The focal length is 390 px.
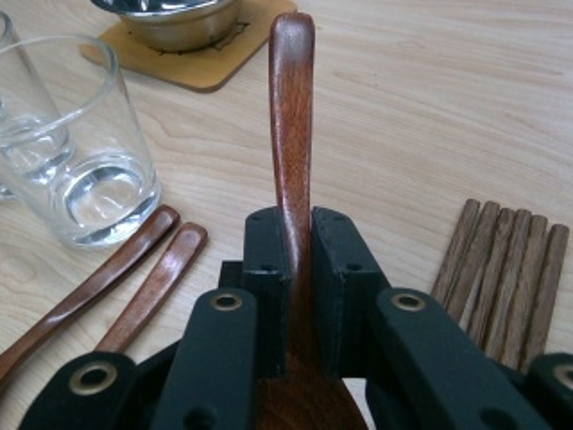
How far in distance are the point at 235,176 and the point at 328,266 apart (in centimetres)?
15.8

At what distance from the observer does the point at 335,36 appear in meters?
0.32

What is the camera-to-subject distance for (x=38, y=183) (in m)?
0.16

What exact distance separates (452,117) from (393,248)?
109mm

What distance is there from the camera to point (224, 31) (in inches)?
12.03

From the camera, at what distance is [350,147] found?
0.24 m

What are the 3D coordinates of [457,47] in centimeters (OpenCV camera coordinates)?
(12.8, -12.6, 30.0)

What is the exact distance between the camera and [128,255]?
0.20m

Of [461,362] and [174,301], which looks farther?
[174,301]

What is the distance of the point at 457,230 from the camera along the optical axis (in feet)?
0.65

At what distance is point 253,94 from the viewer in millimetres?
278

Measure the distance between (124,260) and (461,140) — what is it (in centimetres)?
20.6

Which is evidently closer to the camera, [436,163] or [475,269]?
[475,269]

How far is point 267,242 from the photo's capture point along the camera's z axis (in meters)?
0.09

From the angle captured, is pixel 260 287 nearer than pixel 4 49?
Yes

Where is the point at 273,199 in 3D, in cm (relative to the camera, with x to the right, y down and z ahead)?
(-0.8, -0.9, 22.1)

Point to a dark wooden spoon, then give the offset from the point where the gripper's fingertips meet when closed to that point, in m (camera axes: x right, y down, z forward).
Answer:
[290, 115], offset (0.000, -0.034, -0.005)
